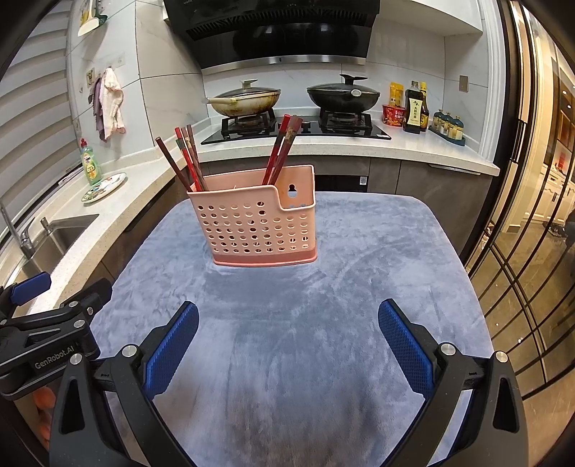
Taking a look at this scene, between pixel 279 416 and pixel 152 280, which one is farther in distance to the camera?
pixel 152 280

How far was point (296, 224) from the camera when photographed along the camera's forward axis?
1.061ft

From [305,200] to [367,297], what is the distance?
17.7 centimetres

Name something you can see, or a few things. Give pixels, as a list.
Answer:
- glass door (532, 215)

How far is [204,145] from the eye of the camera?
78.5cm

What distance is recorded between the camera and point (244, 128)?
0.867 metres

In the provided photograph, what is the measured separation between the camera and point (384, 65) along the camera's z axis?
33.68 inches

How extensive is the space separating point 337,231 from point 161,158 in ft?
2.464

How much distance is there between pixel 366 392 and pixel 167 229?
0.519m

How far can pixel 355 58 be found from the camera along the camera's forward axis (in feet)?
2.671

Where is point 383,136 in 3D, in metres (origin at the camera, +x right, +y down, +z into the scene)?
(0.362, -0.404, 0.733)

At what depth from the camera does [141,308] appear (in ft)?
1.025

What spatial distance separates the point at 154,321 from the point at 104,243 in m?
0.256

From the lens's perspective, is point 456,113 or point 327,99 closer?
point 327,99

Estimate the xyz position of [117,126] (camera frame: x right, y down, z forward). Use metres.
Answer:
(-0.692, -0.464, 0.607)

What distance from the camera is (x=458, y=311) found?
0.257 metres

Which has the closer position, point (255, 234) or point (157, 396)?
point (157, 396)

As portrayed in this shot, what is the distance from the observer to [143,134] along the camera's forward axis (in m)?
0.667
